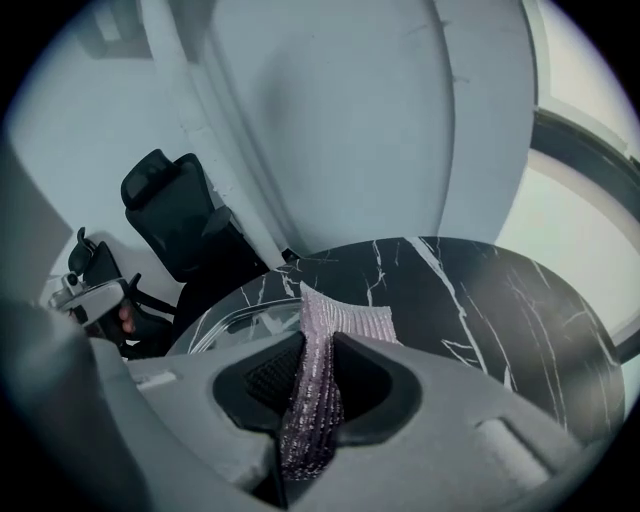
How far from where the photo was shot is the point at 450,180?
0.517ft

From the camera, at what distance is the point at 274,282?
8.51 inches

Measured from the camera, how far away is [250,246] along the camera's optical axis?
0.606m

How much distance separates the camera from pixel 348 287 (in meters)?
0.178

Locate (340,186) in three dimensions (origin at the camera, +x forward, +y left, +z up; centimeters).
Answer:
(36.2, -4.7, 17.7)

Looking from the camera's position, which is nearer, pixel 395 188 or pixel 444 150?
pixel 444 150

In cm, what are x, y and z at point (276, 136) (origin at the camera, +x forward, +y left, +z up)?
(39.6, 14.6, 38.2)

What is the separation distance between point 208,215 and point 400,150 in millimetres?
827

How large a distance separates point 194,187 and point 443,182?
0.911 metres

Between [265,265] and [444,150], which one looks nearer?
[444,150]

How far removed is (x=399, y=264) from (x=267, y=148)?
23.53 inches

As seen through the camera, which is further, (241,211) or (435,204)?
(241,211)

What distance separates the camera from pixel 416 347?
0.370ft

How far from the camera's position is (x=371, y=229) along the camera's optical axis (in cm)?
38.1

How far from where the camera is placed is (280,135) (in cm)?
38.1

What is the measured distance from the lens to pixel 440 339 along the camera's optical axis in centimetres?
10.9

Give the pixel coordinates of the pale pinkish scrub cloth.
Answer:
(344, 321)

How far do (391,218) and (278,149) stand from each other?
1.415 ft
